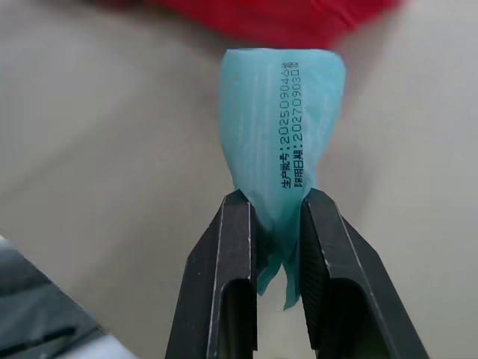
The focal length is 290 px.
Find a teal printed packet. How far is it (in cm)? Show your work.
Position in the image: (282, 105)
Endpoints: (276, 275), (283, 49)
Apparent size = √((283 - 276)² + (275 - 49)²) = 226 px
True size ≈ 7.3 cm
Distance from the camera = focal length · true size / apparent size = 290 · 7.3 / 226 = 9.4 cm
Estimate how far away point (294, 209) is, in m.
0.08
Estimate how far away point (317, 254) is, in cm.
6.4
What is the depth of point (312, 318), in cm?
6.7
